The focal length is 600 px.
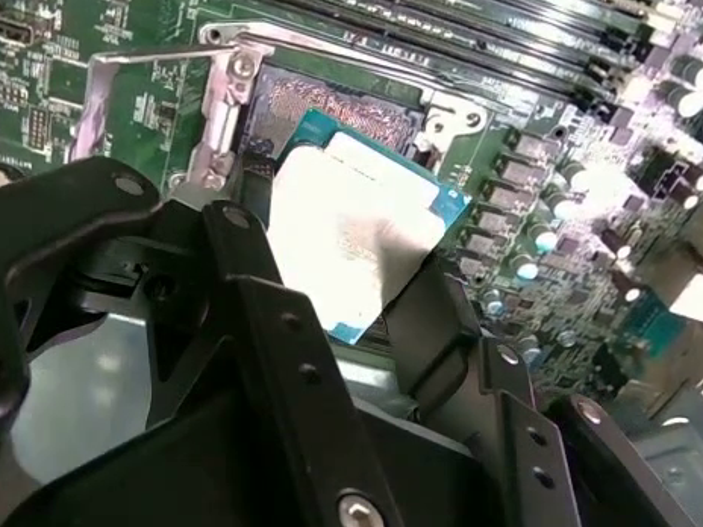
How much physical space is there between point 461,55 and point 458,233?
6.9 cm

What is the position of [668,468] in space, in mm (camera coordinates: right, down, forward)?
(112, 73, 222)

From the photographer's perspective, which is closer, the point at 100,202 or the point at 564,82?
the point at 100,202

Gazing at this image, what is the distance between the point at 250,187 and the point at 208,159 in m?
0.092

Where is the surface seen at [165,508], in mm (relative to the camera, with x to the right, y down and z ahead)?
(-19, 25, 60)

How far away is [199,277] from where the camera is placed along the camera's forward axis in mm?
100

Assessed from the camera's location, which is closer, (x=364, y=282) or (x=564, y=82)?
(x=364, y=282)

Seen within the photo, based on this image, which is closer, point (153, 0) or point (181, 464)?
point (181, 464)

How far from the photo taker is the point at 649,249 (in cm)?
24.9

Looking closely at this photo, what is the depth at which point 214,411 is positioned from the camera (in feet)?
0.245

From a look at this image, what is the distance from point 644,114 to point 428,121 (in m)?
0.077

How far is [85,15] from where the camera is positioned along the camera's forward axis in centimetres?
19.1

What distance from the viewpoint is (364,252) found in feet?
0.486

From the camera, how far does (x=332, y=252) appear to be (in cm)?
14.7

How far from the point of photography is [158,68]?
20.1 cm

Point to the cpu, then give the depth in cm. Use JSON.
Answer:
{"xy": [352, 227], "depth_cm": 14.4}

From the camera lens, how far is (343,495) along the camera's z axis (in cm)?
6.3

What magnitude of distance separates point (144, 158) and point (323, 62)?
0.075 m

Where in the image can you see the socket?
(329, 100)
